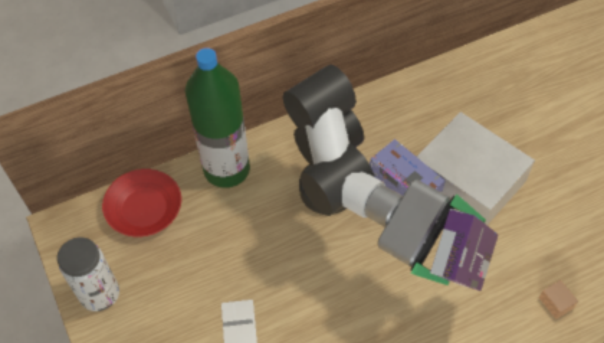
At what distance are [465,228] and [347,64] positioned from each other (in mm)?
752

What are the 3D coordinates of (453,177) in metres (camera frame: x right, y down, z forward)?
(0.264, 0.012, 1.397)

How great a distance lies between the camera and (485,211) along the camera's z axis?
1376mm

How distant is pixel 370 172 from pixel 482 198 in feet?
0.84

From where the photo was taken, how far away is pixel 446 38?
1.83 metres

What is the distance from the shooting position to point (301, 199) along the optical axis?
1.46 m

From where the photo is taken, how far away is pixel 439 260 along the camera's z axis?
1.07 metres

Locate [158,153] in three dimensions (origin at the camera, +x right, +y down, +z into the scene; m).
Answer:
(-0.300, -0.037, 1.689)

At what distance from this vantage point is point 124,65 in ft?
9.34

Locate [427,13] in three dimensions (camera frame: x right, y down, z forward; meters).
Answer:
(0.267, -0.332, 1.729)

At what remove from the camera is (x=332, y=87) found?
1247 millimetres

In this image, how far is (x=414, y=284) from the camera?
1.36 meters

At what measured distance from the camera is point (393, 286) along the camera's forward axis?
4.475 feet

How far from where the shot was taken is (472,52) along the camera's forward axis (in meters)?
1.64
